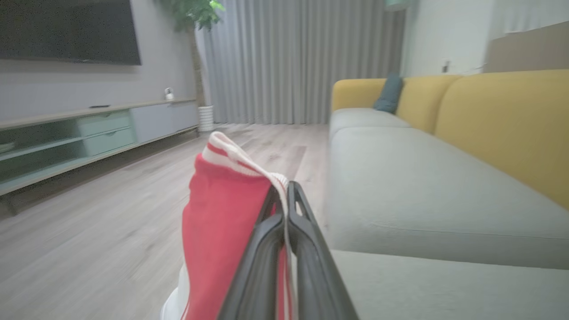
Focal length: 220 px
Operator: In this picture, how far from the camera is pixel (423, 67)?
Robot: Around 2.257 meters.
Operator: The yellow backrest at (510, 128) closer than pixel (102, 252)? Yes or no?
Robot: Yes.
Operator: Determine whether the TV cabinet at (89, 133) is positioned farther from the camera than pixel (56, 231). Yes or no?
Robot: Yes.
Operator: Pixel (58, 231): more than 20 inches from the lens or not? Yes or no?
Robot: Yes.
